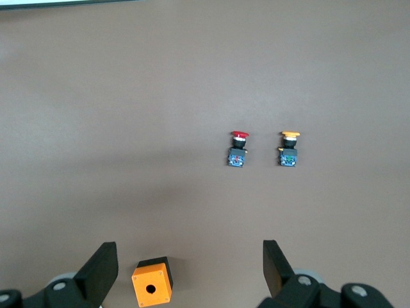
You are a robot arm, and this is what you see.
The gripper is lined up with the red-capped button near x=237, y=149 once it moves 0.08 m to the right and 0.03 m up.
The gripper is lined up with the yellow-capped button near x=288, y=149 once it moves 0.20 m to the right and 0.03 m up.
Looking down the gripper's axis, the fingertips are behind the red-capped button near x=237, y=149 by 0.40 m.
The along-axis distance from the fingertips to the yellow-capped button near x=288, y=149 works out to 0.39 m.
